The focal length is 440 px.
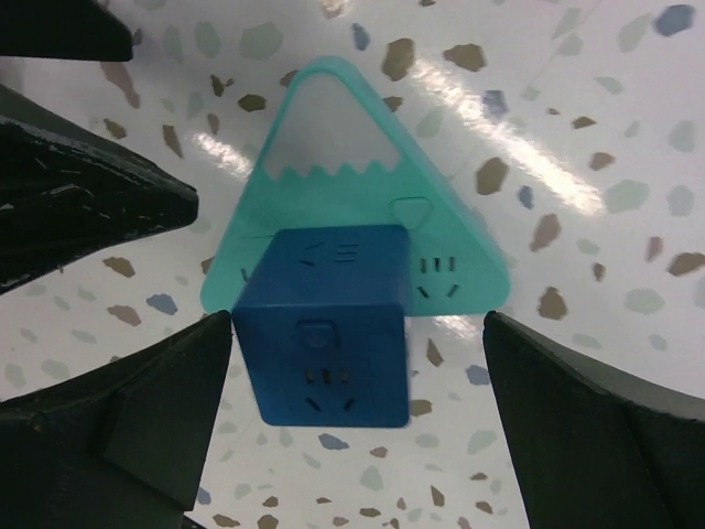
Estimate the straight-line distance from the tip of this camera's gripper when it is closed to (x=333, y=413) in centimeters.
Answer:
3.9

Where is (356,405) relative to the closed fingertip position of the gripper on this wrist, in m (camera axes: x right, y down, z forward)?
(0.000, 0.031, 0.009)

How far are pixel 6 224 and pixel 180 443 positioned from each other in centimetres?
6.7

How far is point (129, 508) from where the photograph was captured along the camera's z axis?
8.6 cm

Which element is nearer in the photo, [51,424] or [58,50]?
[51,424]

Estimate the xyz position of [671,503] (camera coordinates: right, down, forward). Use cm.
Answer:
(4.5, 3.3, 6.2)

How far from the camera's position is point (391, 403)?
6.17 inches

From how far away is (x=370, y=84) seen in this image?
0.675 ft

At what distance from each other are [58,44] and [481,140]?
180mm

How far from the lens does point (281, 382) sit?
0.156 meters

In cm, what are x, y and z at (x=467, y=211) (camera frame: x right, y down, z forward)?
(5.4, -3.1, 22.1)

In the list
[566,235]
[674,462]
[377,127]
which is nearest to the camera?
[674,462]

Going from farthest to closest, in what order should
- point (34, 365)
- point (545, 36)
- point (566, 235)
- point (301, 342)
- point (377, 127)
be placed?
point (34, 365) > point (566, 235) > point (545, 36) > point (377, 127) > point (301, 342)

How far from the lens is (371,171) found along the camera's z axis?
17.6 centimetres

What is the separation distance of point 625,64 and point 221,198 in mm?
204

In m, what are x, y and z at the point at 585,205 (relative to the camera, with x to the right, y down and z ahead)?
(0.112, -0.033, 0.214)

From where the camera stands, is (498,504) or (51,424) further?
(498,504)

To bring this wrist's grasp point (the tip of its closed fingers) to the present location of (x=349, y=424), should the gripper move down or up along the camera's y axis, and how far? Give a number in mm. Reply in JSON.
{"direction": "down", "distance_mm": 41}

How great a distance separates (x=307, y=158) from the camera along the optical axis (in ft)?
0.574

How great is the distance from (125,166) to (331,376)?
0.300 ft

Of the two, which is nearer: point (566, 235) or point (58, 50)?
point (58, 50)

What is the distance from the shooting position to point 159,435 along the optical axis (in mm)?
97

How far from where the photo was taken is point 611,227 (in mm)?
216

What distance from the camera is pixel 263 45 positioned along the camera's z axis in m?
0.204

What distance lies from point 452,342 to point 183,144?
17.9 cm

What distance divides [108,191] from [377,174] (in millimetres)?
99

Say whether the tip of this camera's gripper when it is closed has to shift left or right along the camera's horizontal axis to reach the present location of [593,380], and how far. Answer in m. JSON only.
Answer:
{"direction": "right", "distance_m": 0.048}
